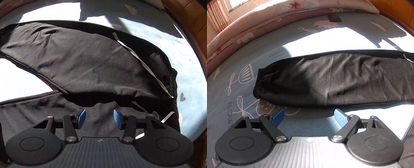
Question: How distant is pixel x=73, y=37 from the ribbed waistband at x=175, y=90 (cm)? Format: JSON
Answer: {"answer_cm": 36.6}

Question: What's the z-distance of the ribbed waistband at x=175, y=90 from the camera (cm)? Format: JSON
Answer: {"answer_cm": 23.5}

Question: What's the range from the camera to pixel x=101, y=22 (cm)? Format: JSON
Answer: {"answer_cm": 31.3}

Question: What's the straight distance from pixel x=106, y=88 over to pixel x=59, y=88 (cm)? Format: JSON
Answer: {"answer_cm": 10.9}

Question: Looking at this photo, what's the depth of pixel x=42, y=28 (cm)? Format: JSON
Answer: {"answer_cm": 27.1}

